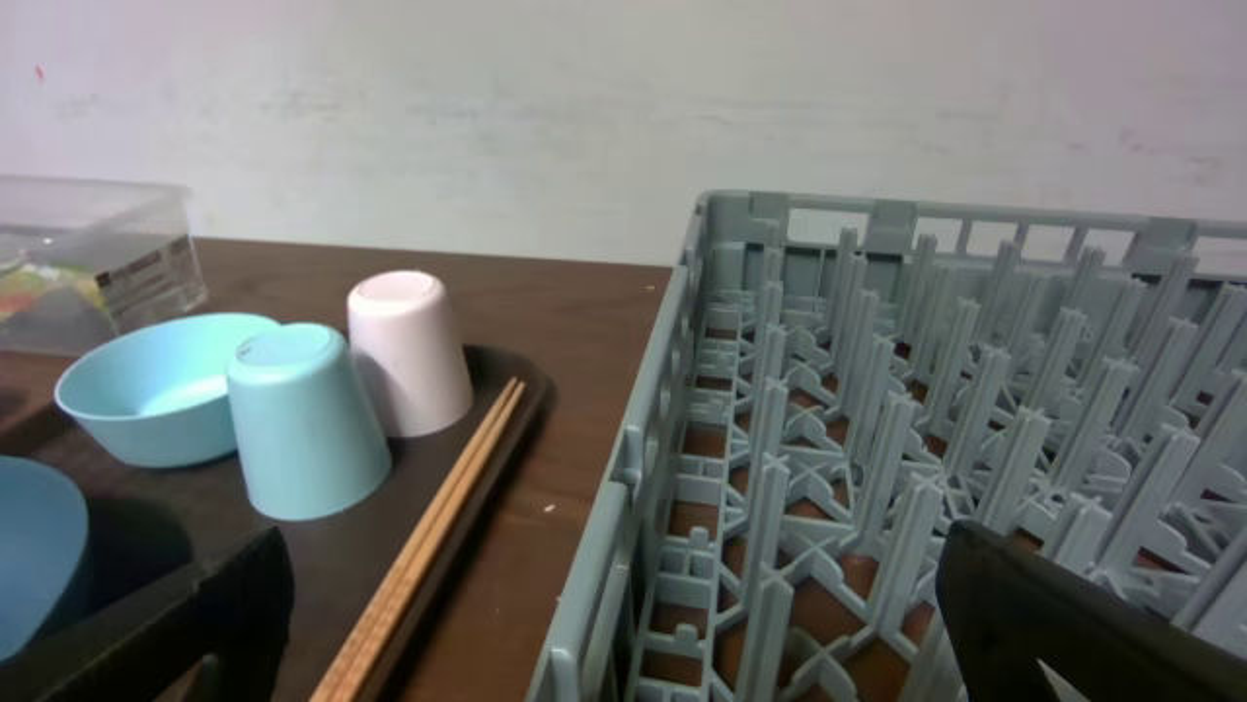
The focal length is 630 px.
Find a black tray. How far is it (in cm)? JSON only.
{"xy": [184, 506], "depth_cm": 33.5}
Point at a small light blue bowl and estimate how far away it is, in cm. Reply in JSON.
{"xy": [141, 390], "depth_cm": 40.4}
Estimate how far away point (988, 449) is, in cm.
35.3
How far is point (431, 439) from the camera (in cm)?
38.1
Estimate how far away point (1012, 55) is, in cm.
48.5
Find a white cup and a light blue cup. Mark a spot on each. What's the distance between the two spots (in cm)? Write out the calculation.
White cup: pixel (404, 330), depth ≈ 35.7 cm
Light blue cup: pixel (314, 451), depth ≈ 31.2 cm
Difference in the image plane ≈ 6.8 cm
Depth difference = 35.7 − 31.2 = 4.5 cm
Total distance = √(difference in the image plane² + depth difference²) = √(6.8² + 4.5²) = 8.2 cm
